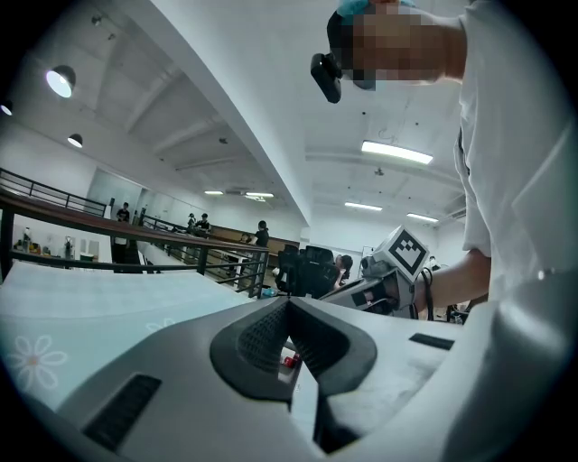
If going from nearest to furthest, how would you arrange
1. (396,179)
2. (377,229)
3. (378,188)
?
(396,179) < (378,188) < (377,229)

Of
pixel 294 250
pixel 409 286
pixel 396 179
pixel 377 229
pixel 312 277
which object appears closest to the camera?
pixel 409 286

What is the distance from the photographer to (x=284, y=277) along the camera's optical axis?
2.431 meters

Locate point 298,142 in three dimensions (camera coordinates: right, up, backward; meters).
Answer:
(0.211, 1.951, -2.705)

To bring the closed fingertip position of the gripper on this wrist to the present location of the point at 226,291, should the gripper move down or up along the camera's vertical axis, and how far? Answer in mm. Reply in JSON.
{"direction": "down", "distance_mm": 307}

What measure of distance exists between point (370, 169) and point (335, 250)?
3270 millimetres

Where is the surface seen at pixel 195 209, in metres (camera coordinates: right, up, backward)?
(-5.030, 1.105, -6.489)

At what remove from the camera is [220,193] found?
6.071m

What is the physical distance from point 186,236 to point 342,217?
548.9 centimetres

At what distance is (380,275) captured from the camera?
0.168 meters

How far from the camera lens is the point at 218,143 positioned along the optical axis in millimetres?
3348

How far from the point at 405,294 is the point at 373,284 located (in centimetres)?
5.2

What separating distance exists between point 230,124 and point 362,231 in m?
5.505

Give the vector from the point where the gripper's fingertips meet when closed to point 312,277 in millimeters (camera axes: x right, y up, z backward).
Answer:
(265, -486, -1384)

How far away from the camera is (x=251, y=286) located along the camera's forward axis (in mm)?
2038

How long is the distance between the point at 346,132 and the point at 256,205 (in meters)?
4.676

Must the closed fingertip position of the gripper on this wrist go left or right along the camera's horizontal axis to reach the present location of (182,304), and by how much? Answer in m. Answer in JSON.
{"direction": "left", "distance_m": 0.443}

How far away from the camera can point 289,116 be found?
203.8 centimetres

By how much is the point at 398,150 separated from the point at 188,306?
9.779ft

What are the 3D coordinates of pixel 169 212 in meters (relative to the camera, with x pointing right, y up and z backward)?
(-5.750, 0.856, -5.311)

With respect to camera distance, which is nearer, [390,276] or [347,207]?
[390,276]

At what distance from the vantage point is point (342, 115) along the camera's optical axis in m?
2.118

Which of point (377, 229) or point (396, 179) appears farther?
point (377, 229)

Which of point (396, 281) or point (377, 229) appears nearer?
point (396, 281)

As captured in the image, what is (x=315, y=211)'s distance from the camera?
5756 mm

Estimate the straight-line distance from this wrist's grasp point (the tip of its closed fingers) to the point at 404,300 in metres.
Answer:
0.161

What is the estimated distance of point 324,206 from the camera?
5.687 meters
